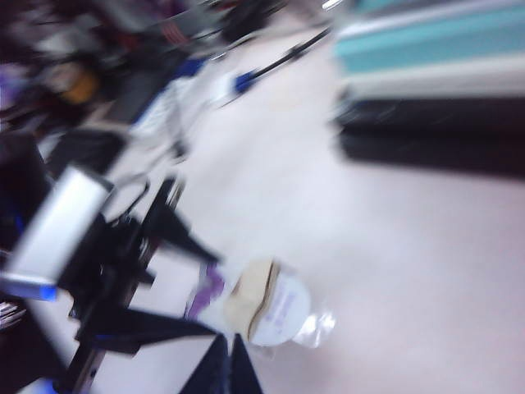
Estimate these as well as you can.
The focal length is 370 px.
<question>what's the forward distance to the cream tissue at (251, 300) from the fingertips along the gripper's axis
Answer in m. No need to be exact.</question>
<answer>0.09 metres</answer>
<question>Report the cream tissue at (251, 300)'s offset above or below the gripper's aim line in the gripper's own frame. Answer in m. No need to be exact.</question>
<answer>0.08 metres down</answer>
